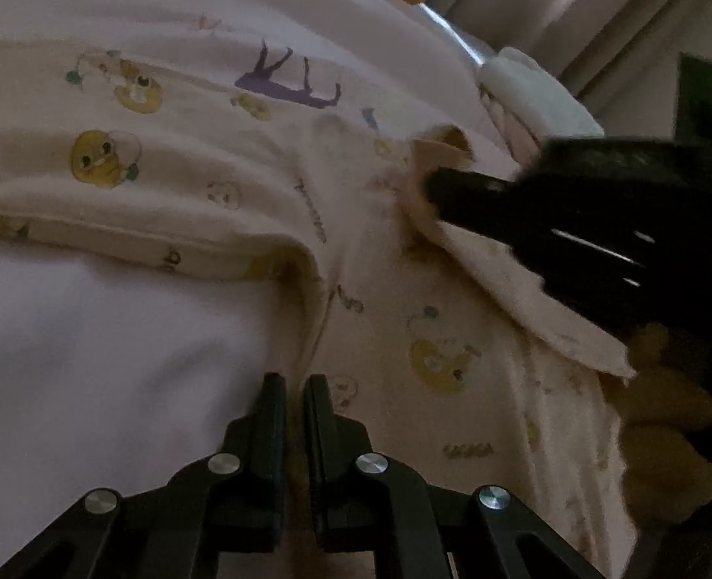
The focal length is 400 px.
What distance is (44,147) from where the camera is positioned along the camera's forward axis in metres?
0.089

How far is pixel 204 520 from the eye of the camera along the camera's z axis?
0.180 feet

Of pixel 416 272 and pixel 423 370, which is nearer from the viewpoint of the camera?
pixel 423 370

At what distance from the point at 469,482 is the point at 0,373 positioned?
0.490ft

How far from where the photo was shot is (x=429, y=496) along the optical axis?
71 mm

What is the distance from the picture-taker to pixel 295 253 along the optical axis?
0.440 ft

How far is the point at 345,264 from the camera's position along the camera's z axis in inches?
6.13

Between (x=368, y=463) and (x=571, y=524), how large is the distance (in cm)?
16.3

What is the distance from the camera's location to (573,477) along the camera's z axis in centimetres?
18.1

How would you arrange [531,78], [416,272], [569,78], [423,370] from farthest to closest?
[569,78]
[531,78]
[416,272]
[423,370]

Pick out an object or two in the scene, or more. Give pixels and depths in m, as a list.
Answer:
- pink bedsheet [1,372]: 0.062 m

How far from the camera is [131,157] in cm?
11.0

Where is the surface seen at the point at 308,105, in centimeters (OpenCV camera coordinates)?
(-2.7, -11.7, 23.6)

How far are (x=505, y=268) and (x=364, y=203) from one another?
0.244 ft

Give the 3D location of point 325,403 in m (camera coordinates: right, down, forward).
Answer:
(-0.007, 0.028, 0.096)

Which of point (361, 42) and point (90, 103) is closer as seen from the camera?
point (90, 103)

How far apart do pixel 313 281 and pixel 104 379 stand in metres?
0.075

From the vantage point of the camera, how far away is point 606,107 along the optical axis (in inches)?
49.14
